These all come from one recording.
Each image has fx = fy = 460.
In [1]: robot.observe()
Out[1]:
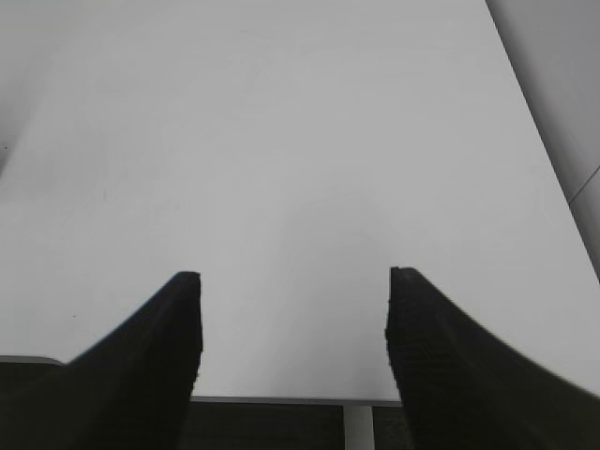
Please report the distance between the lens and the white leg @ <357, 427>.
The white leg @ <357, 427> sits about 37.3 cm away.

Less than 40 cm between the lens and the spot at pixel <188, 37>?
No

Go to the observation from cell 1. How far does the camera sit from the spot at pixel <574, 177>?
Close to 47.1 cm.

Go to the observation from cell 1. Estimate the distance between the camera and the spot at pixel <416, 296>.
It's roughly 10.0 cm from the lens.

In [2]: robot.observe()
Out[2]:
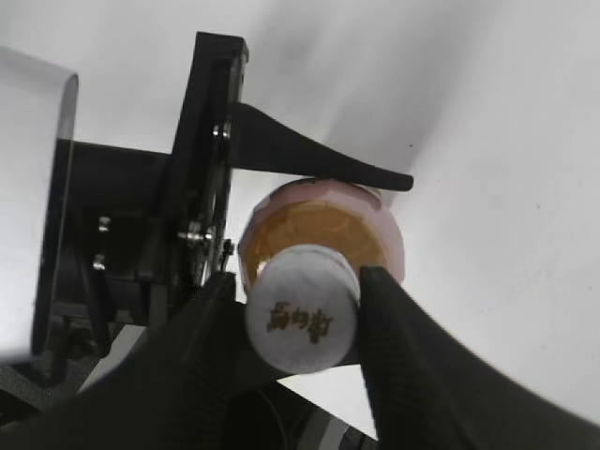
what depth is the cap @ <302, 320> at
About 11.1 cm from the camera.

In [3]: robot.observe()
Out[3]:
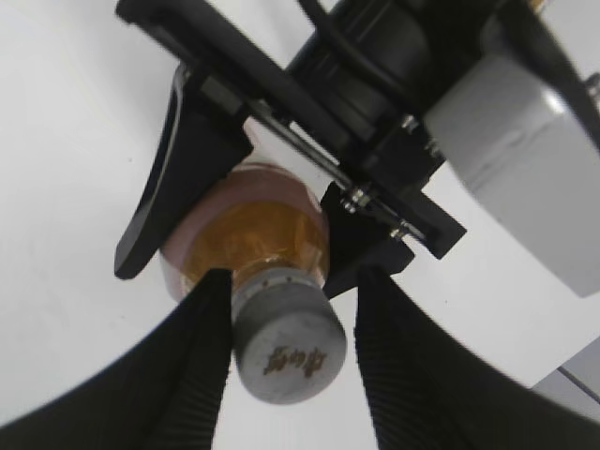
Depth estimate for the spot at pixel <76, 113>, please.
Roughly 27.9 cm.

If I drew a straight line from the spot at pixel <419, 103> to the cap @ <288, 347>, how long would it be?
The distance is about 7.6 cm.

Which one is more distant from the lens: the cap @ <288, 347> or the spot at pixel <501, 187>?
It would be the cap @ <288, 347>.

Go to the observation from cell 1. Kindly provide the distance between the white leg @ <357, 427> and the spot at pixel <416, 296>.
My estimate is 31.6 cm.

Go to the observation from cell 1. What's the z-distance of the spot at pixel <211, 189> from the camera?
Its depth is about 42.8 cm.

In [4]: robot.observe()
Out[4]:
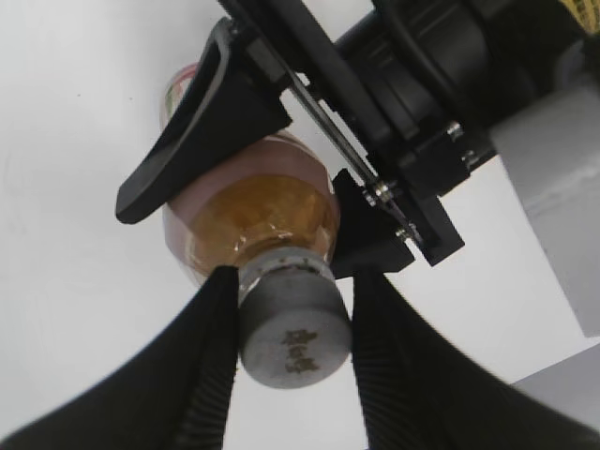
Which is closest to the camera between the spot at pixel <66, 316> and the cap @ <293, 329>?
That would be the cap @ <293, 329>.

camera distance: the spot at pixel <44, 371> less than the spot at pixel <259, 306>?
No

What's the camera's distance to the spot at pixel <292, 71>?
Maybe 14.2 cm.

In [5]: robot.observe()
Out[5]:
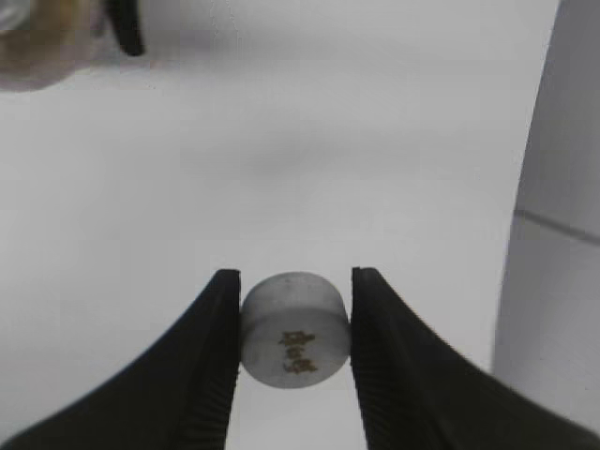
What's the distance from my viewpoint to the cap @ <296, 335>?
It's roughly 11.2 cm from the lens.

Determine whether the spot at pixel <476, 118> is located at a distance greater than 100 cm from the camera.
No

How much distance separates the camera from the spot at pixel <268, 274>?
Close to 38.7 cm.

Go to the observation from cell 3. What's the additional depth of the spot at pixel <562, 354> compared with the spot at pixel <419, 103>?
Something like 35.7 cm.

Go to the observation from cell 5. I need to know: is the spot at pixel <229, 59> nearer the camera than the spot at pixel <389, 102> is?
Yes

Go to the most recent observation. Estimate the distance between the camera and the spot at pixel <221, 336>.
The spot at pixel <221, 336> sits about 9.1 cm away.

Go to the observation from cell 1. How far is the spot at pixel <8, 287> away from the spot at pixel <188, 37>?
I'd say 34.5 cm.

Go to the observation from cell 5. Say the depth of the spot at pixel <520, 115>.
Depth: 43.1 cm.

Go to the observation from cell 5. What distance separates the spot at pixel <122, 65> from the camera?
Around 29.9 cm.

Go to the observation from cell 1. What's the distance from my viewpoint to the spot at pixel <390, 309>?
Estimated at 11.6 cm.

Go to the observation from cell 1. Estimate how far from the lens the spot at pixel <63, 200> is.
Approximately 41.8 cm.

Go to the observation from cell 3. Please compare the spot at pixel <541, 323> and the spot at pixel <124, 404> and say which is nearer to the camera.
The spot at pixel <124, 404>, I think.

